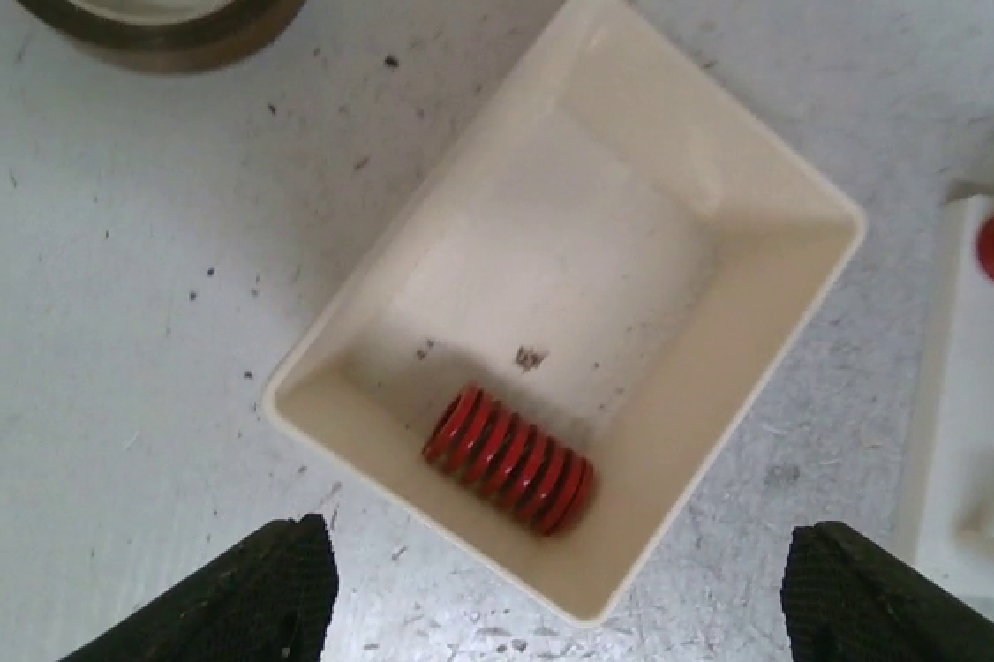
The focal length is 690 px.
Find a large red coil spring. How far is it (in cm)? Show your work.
Location: (482, 443)
Edge pixels: (441, 417), (581, 510)
Size in pixels = √((581 − 441)² + (510 − 417)²) = 168 px
True size ≈ 5.4 cm
Distance = focal length × true size ÷ size in pixels = 690 × 5.4 ÷ 168 = 22.2 cm
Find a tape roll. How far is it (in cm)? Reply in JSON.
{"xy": [200, 37], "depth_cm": 21.2}
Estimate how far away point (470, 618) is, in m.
0.252
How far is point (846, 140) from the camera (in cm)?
28.2
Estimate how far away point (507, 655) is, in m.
0.254
